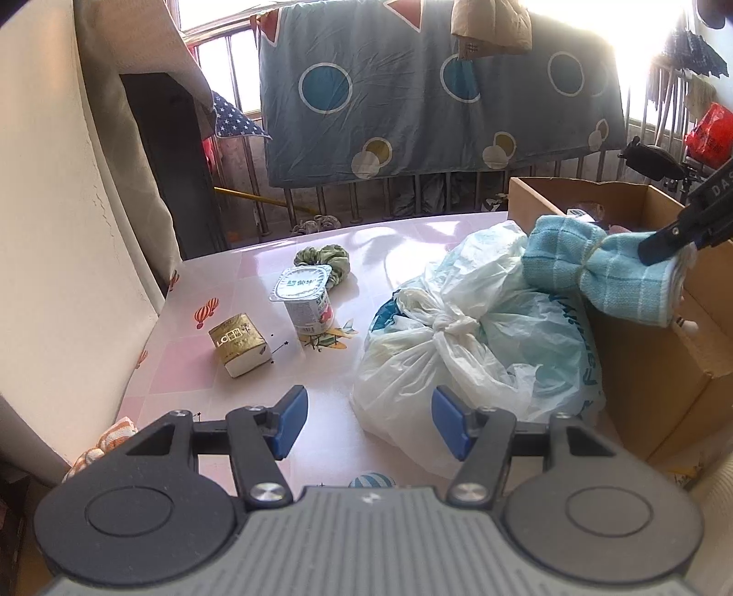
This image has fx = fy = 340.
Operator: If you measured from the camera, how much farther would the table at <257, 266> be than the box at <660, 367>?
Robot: ~34.9 cm
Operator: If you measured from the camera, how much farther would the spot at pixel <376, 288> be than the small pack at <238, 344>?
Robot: ~9.3 cm
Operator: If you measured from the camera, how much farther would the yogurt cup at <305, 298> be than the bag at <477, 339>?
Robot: ~10.1 cm
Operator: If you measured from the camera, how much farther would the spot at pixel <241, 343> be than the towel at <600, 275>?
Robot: ~16.6 cm
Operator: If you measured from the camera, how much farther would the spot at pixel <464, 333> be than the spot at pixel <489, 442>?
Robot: ~17.1 cm
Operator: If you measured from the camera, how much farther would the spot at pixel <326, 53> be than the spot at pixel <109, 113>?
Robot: ~73.8 cm
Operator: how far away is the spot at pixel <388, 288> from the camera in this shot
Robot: ~45.2 cm
